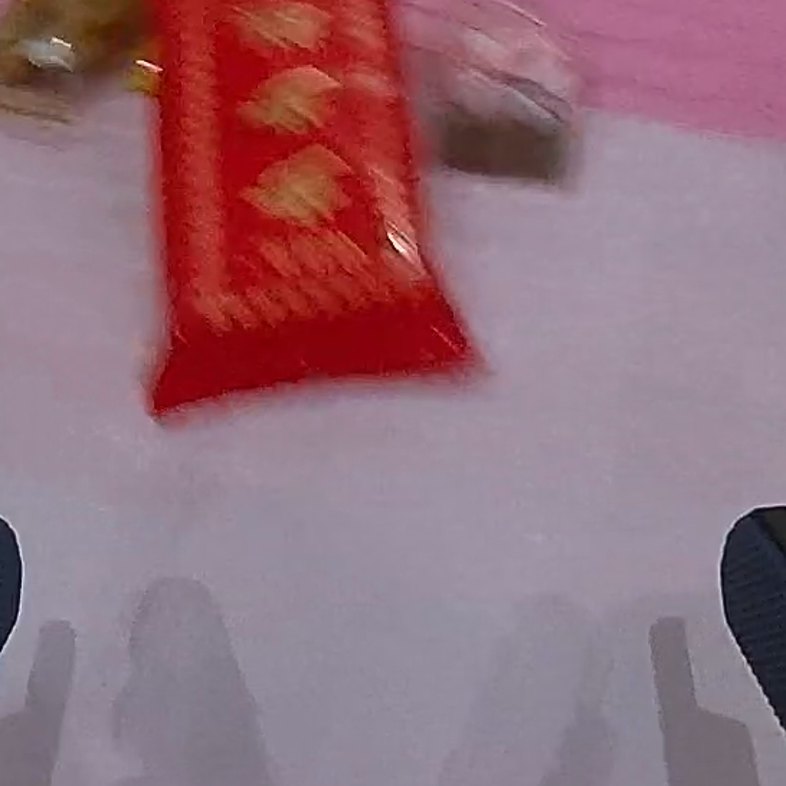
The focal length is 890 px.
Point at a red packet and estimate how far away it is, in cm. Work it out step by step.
Pixel: (290, 153)
Edge pixels: (153, 193), (414, 144)
Span in the image = √((414 − 153)² + (193 − 144)²) = 266 px
Physical span ≈ 5.4 cm
Depth = focal length × physical span ÷ span in the image = 890 × 5.4 ÷ 266 = 18.1 cm
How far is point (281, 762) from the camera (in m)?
0.125
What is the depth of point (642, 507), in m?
0.153
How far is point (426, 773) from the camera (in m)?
0.124
